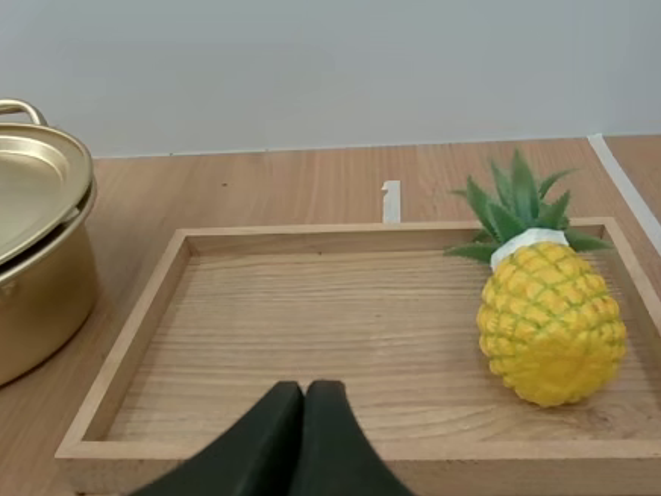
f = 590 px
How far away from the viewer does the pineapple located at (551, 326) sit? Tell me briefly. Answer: The depth is 8.5 inches.
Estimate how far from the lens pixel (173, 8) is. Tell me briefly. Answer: 17.2 inches.
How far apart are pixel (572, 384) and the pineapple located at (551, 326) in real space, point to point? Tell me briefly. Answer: Best guess: 1.2 inches.
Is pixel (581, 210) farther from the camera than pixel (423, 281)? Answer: yes
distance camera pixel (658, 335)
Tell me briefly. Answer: Around 10.0 inches.
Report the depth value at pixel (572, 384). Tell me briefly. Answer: Pixel (572, 384) sits about 8.9 inches away.
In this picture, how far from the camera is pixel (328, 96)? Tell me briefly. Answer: The depth is 18.3 inches.
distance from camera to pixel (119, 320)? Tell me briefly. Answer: It's roughly 13.4 inches from the lens.
